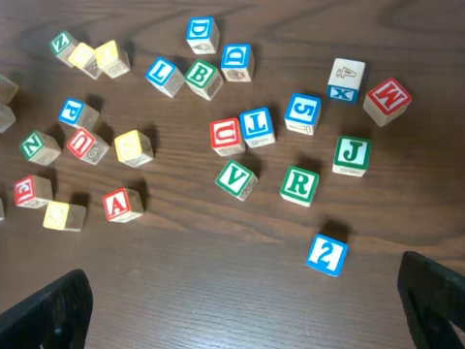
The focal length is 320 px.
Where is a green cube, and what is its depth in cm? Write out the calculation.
Position in the image: (352, 154)
Edges: (348, 175), (355, 138)
Span in pixels = √((355 - 348)² + (175 - 138)²) = 38 px
Real span ≈ 3.6 cm
Distance = focal length · real span / span in pixels = 320 · 3.6 / 38 = 30.3 cm
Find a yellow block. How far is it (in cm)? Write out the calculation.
Position in the image: (57, 209)
Edges: (53, 229), (59, 202)
Span in pixels = √((59 - 53)² + (229 - 202)²) = 28 px
Real span ≈ 3.1 cm
Distance = focal length · real span / span in pixels = 320 · 3.1 / 28 = 35.4 cm
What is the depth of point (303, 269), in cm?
31.0
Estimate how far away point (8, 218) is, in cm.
41.4
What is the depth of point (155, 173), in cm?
37.4
